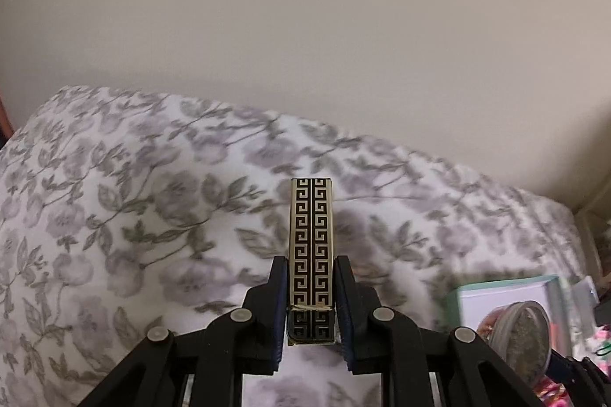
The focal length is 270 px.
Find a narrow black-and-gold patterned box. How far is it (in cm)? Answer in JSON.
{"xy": [311, 245], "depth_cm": 11.8}
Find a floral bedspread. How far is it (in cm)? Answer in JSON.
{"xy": [111, 223], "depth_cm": 25.8}
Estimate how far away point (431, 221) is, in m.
0.327
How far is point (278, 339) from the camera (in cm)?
7.4
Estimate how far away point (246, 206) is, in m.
0.303
